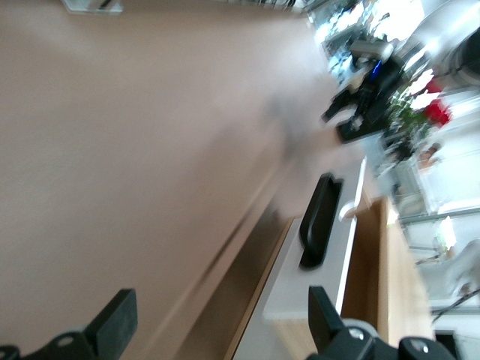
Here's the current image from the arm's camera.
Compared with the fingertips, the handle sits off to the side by 10 cm right.
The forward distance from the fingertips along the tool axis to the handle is 19 cm.
